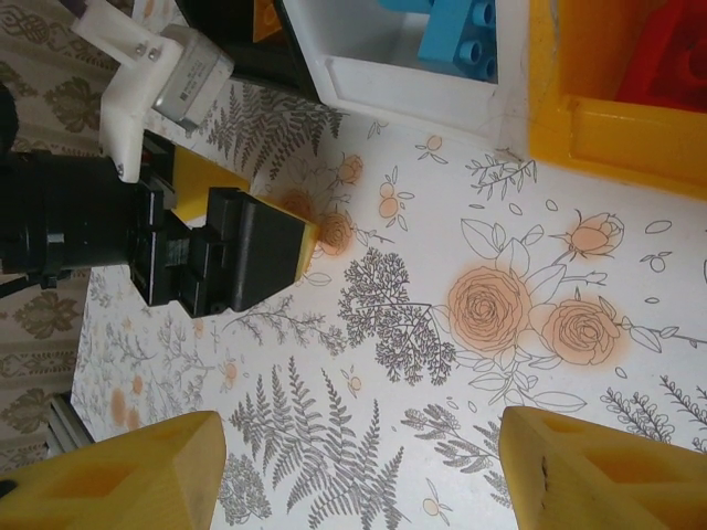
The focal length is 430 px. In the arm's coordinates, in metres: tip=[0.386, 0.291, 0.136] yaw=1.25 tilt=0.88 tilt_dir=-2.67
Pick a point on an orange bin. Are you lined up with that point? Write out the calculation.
Orange bin: pixel (582, 41)
Going straight down, the gripper lands at: (543, 373)
Offset right in the image ≈ 0.037 m
Offset up in the image ≈ 0.106 m
Image right, in the arm's axes = (cos(yaw), sin(yaw)) = (cos(1.25), sin(1.25)) = (0.315, 0.949)
Image up, in the arm's axes = (-sin(yaw), cos(yaw)) = (-0.949, 0.315)
Move = offset right · image right + offset up · image up = 0.037 · (0.315, 0.949) + 0.106 · (-0.949, 0.315) = (-0.089, 0.069) m
New position = tip + move = (0.386, 0.291) + (-0.089, 0.069) = (0.297, 0.360) m
Length of the move = √((-0.089)² + 0.069²) = 0.113 m
Lined up (within 0.02 m)? 0.113 ≥ 0.02, so no
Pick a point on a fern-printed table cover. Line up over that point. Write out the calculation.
Fern-printed table cover: pixel (477, 284)
Going straight down, the gripper lands at: (543, 373)
Offset right in the image ≈ -0.028 m
Offset up in the image ≈ 0.040 m
Image right, in the arm's axes = (cos(yaw), sin(yaw)) = (cos(1.25), sin(1.25)) = (0.315, 0.949)
Image up, in the arm's axes = (-sin(yaw), cos(yaw)) = (-0.949, 0.315)
Move = offset right · image right + offset up · image up = -0.028 · (0.315, 0.949) + 0.040 · (-0.949, 0.315) = (-0.047, -0.014) m
New position = tip + move = (0.386, 0.291) + (-0.047, -0.014) = (0.339, 0.277) m
Length of the move = √((-0.047)² + (-0.014)²) = 0.049 m
Lined up before moving (within 0.02 m)? 0.049 ≥ 0.02, so no
